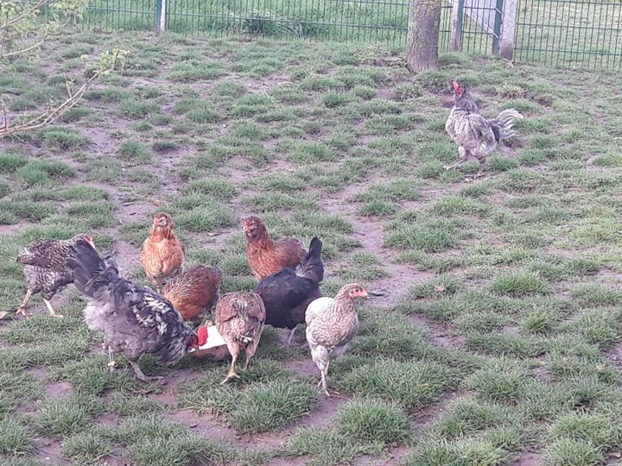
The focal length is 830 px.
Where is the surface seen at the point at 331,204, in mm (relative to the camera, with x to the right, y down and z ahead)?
(228, -325, 9354)

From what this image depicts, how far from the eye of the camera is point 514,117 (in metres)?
10.6

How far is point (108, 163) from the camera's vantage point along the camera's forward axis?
1002 cm

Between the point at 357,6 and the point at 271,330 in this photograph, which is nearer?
the point at 271,330

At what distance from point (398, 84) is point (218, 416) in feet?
28.6

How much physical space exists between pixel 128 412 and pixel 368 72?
8.95 metres

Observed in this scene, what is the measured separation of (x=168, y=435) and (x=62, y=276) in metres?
2.02

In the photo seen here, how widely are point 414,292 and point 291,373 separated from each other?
1694 mm

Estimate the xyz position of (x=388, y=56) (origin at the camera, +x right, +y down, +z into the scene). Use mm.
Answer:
(1302, -2977, 14050)

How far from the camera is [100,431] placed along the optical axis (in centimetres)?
506

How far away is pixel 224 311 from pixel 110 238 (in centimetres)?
266

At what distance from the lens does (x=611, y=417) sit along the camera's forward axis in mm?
5090

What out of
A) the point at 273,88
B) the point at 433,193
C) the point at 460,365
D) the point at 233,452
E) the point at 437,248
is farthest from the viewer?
the point at 273,88

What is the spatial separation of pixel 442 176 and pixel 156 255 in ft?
14.5

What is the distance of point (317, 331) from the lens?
18.2ft

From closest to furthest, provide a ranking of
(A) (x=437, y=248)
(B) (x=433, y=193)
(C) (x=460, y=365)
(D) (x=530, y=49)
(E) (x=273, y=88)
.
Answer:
(C) (x=460, y=365) < (A) (x=437, y=248) < (B) (x=433, y=193) < (E) (x=273, y=88) < (D) (x=530, y=49)

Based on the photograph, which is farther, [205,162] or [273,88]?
[273,88]

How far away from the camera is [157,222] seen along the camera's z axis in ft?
22.3

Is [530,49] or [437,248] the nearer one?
[437,248]

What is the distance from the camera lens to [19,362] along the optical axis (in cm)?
584

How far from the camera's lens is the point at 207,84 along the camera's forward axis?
1302cm

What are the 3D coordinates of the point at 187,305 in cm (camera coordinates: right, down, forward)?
(-95, 55, 639)

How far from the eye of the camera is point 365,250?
813cm
